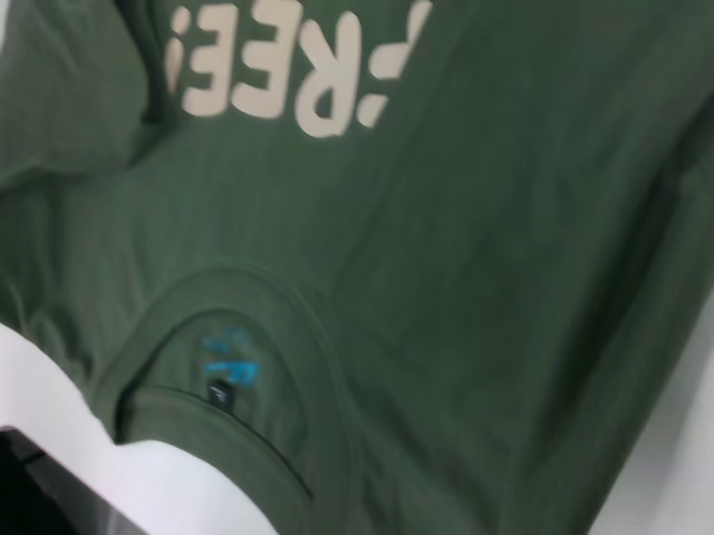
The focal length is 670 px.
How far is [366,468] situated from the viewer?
0.902 ft

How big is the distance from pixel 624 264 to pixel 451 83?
0.312 feet

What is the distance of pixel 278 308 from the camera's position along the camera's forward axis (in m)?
0.310

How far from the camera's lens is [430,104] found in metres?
0.264

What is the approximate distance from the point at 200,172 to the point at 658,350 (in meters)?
0.234

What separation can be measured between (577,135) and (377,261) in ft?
0.304

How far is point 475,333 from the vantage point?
25.0 cm

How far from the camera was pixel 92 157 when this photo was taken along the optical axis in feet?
1.314

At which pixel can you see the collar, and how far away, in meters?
(224, 369), 0.330 meters

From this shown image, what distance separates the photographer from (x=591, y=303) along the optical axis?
0.725ft

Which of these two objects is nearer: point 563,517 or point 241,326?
point 563,517

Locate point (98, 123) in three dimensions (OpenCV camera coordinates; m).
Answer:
(-0.154, -0.085, 0.395)

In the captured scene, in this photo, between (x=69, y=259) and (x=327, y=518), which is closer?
(x=327, y=518)

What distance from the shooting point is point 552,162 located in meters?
0.231

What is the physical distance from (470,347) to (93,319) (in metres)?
0.245

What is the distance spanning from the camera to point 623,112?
217 millimetres

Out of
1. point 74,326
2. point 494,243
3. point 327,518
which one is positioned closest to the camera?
point 494,243

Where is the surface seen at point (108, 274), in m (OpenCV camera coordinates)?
(-0.145, 0.003, 0.387)
